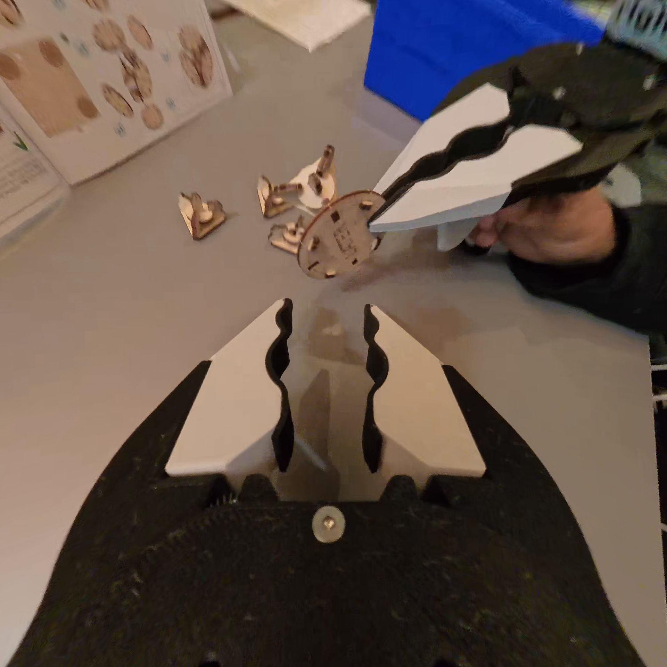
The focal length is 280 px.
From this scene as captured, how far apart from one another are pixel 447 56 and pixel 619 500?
0.41 m

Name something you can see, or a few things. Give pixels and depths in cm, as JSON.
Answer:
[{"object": "disc", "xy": [339, 238], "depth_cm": 13.8}, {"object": "smooth grey worktable", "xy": [108, 324], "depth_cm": 16.0}]

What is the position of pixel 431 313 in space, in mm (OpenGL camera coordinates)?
(78, 16, -221)

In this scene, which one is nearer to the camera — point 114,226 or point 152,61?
point 114,226

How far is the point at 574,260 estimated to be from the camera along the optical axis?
227 mm

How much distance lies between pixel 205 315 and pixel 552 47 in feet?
0.81

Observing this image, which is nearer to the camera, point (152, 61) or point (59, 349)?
point (59, 349)

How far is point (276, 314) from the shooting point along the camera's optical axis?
0.12 m

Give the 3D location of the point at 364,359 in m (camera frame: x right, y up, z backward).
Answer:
(0.021, -0.018, -0.190)

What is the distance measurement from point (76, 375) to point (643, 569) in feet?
1.14

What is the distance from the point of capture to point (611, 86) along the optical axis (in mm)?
137

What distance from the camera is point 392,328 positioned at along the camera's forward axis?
4.41 inches

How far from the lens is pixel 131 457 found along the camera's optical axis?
0.06 meters

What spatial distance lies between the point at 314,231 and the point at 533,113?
137mm

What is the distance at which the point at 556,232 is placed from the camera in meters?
0.20

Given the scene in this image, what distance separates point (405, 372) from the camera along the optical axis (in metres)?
0.09

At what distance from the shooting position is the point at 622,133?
131 mm
